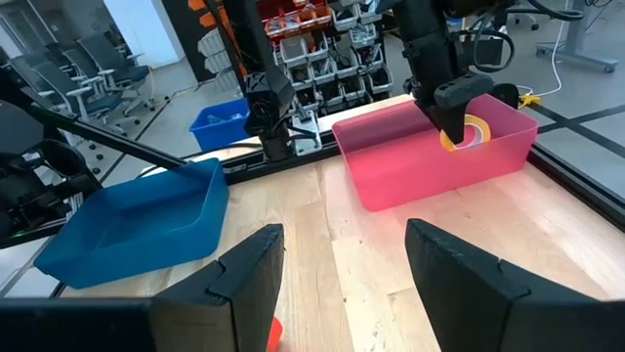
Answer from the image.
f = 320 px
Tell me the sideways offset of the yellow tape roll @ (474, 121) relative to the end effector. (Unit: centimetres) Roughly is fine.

21 centimetres to the right

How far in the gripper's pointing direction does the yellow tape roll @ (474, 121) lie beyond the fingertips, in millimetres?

348 millimetres

